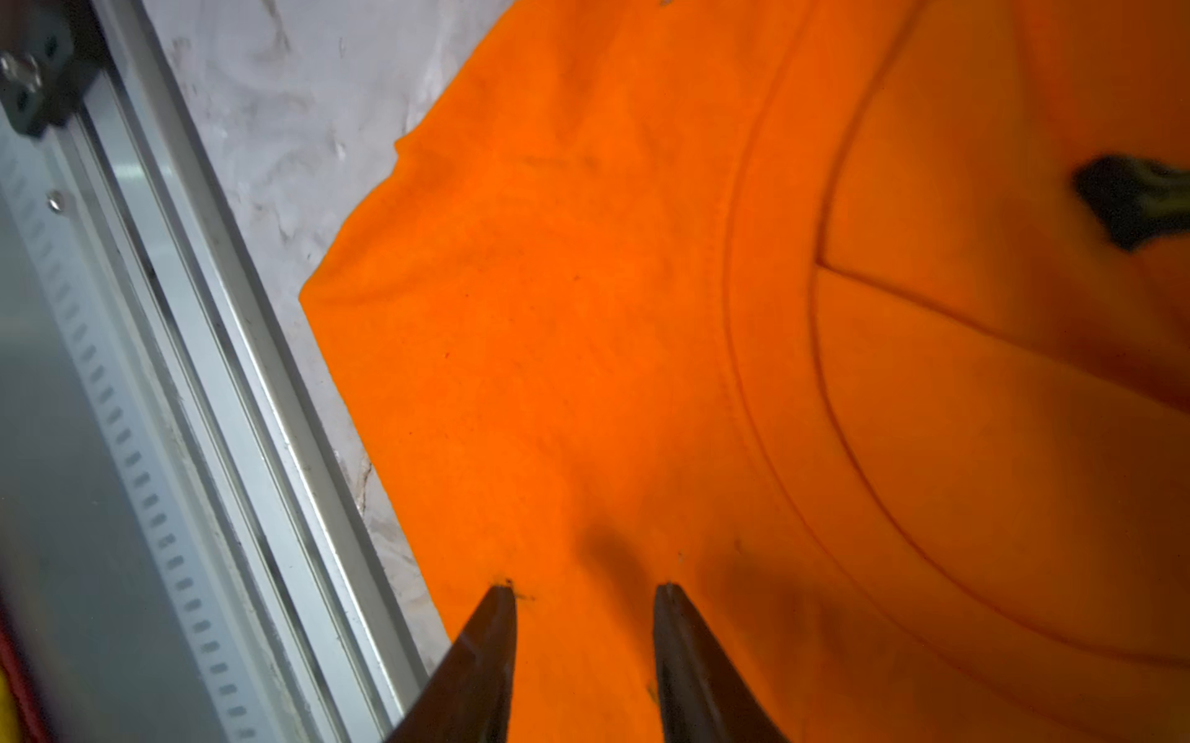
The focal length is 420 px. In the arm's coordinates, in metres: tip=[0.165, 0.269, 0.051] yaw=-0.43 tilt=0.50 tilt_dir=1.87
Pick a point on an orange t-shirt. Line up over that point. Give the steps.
Orange t-shirt: pixel (579, 322)
Where the gripper would land: (617, 551)
Gap right in the image ~ -0.011 m
Gap up in the image ~ 0.061 m
Image right, in the arm's axes = (cos(yaw), sin(yaw)) = (cos(-0.43), sin(-0.43)) = (0.909, -0.417)
Image up, in the arm's axes = (-sin(yaw), cos(yaw)) = (0.417, 0.909)
Move = gap right * image right + gap up * image up = -0.011 * (0.909, -0.417) + 0.061 * (0.417, 0.909) = (0.015, 0.060) m
New position = tip + move = (0.165, 0.269) + (0.015, 0.060) = (0.180, 0.329) m
Distance to move = sqrt(0.015**2 + 0.060**2) = 0.062 m
Lined up before moving (within 0.02 m)? 0.062 >= 0.02, so no
